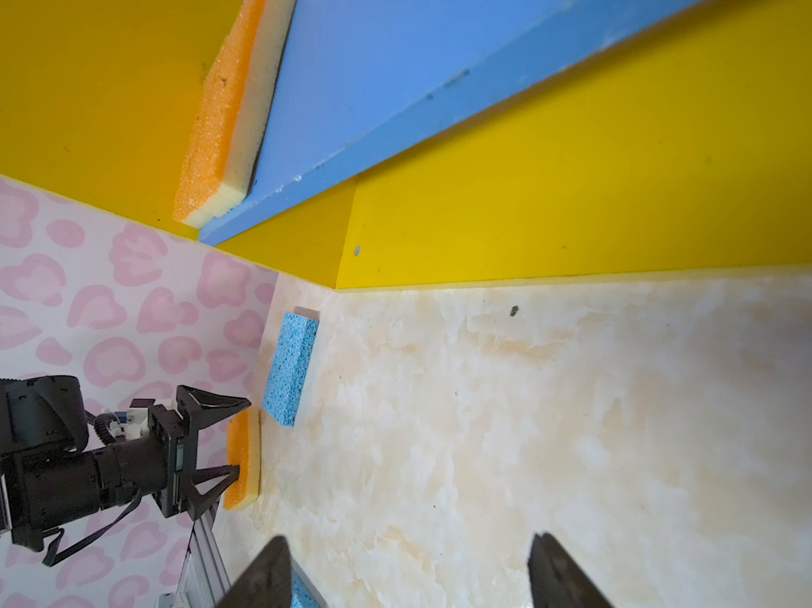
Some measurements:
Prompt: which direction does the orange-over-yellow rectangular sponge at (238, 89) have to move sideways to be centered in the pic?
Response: right

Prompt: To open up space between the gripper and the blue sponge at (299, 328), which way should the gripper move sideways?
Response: right

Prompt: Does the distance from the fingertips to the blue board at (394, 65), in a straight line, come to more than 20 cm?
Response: No

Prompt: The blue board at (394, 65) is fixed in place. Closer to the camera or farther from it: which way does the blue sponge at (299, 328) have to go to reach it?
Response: closer

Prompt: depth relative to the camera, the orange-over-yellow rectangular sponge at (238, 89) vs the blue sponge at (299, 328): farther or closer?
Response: closer

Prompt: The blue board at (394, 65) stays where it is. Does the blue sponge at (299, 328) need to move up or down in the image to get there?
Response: up

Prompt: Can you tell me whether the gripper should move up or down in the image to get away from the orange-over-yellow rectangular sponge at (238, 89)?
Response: down

